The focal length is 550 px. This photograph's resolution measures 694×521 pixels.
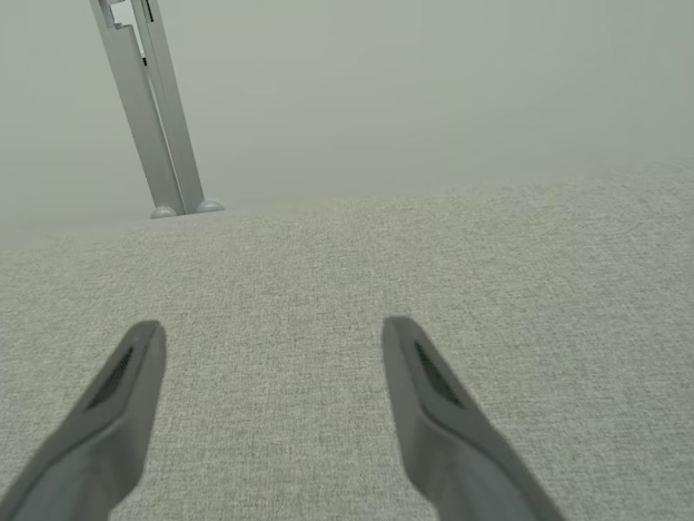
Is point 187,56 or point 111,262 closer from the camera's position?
point 111,262

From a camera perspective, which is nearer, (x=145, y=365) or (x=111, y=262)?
(x=145, y=365)

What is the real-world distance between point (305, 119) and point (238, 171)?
0.109m

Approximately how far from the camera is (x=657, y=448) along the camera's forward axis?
20.9cm

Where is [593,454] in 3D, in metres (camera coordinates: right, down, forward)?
(0.086, 0.069, 0.207)

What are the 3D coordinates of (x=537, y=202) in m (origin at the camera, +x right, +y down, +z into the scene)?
(0.119, -0.036, 0.379)

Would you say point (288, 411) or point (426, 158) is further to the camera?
point (426, 158)

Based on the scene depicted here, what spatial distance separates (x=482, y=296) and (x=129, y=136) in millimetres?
549

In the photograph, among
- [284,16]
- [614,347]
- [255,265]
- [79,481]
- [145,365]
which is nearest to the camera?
[79,481]

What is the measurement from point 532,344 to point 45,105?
647 millimetres

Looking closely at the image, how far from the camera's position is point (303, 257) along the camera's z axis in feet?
1.095

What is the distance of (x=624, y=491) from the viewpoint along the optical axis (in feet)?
0.640

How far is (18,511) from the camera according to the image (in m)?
0.059

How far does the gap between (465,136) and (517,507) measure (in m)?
0.654

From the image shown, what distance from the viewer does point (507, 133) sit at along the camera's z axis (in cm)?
68.9

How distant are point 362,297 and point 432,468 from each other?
0.206m

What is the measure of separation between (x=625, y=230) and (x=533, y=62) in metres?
0.374

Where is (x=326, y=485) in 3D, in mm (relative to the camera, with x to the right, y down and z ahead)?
(-7, 82, 197)

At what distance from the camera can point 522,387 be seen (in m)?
0.233

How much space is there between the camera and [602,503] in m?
0.191

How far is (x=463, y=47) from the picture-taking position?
0.639m

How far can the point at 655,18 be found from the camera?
2.065ft

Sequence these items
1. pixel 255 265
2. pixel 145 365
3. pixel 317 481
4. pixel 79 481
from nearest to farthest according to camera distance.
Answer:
pixel 79 481 → pixel 145 365 → pixel 317 481 → pixel 255 265
